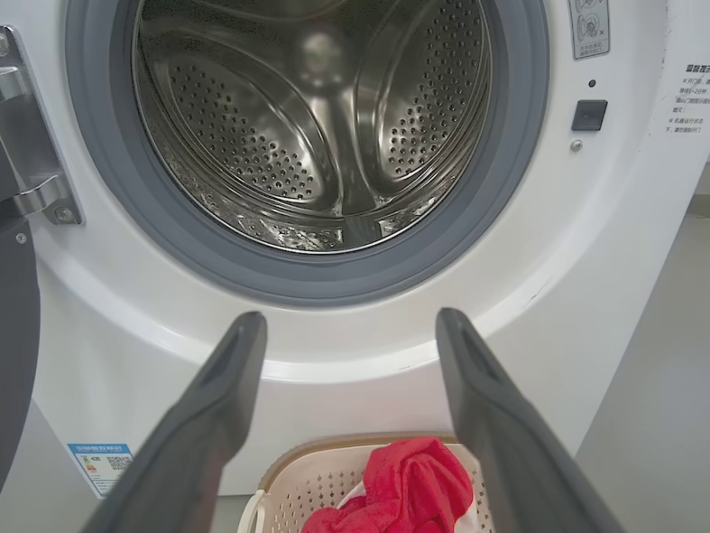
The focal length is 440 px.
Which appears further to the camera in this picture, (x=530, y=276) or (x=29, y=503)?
(x=29, y=503)

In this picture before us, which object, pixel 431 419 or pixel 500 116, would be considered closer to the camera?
pixel 500 116

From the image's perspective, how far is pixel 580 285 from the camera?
14.87 inches

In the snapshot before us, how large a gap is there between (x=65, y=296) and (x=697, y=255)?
3.792 ft

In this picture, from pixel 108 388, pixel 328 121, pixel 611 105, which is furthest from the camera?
pixel 328 121

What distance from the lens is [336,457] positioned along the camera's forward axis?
18.65 inches

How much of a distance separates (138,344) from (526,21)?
0.396m

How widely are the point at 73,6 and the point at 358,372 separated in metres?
0.363

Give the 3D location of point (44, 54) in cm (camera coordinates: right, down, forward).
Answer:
(-19.9, -13.6, 27.0)

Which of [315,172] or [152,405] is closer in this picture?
[152,405]

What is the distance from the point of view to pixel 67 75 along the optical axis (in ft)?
0.911

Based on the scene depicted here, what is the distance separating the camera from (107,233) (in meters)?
0.347

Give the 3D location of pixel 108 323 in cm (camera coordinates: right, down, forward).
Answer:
(-21.2, 5.0, 37.7)

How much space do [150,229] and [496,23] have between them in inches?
11.49

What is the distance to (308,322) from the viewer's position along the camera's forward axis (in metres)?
0.414

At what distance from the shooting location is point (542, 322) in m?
0.398

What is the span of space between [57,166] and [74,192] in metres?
0.022

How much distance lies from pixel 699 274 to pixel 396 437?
81.6 cm

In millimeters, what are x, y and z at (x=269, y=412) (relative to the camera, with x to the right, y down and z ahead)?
(-87, 149, 455)

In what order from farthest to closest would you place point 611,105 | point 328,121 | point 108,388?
point 328,121, point 108,388, point 611,105

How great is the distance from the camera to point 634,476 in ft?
1.874

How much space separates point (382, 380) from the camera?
434 millimetres

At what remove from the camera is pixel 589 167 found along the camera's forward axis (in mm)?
334
